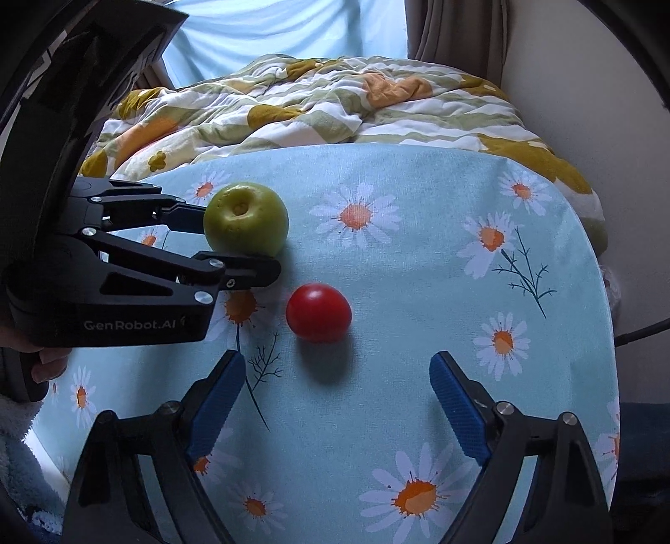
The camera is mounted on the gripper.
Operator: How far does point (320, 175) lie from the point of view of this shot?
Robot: It's roughly 0.196 m from the lens.
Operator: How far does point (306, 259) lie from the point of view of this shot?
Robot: It's roughly 0.164 m from the lens.
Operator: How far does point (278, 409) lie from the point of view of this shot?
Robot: It's roughly 0.128 m from the lens.
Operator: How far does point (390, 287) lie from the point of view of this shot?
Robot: It's roughly 0.150 m from the lens.
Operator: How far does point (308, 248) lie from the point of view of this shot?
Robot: It's roughly 0.167 m from the lens.
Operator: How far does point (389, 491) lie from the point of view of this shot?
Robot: It's roughly 0.102 m from the lens.
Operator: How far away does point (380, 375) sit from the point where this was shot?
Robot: Around 0.130 m.
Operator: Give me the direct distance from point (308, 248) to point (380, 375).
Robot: Close to 0.091 m.
